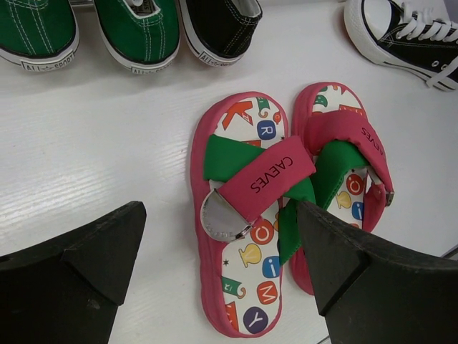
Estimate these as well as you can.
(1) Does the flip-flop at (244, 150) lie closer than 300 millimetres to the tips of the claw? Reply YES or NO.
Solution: YES
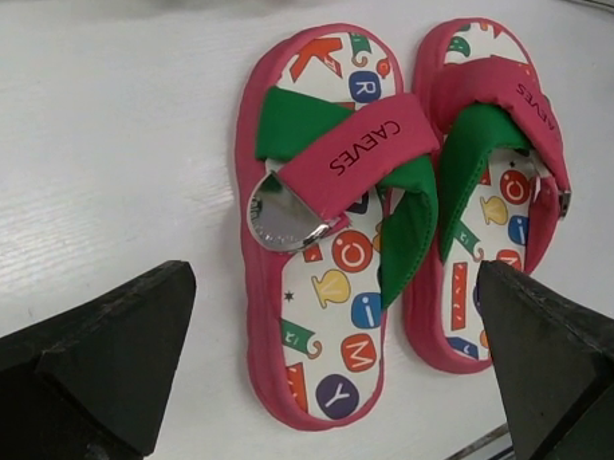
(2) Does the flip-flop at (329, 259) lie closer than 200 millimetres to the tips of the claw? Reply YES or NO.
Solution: YES
